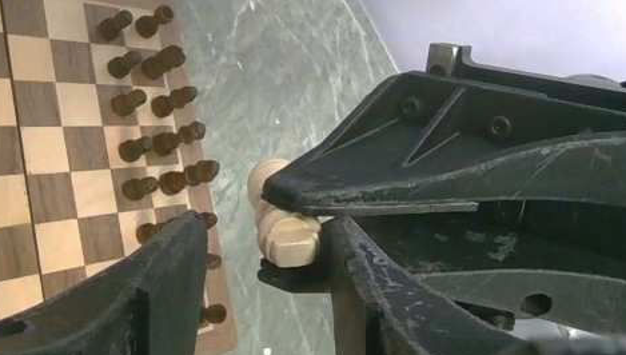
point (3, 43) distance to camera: 0.352 m
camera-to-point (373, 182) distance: 0.148 m
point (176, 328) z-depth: 0.120 m
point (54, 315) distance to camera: 0.080 m
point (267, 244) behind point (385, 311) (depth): 0.058 m
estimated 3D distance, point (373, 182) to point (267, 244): 0.031 m
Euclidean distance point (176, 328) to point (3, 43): 0.309 m
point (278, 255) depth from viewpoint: 0.142 m
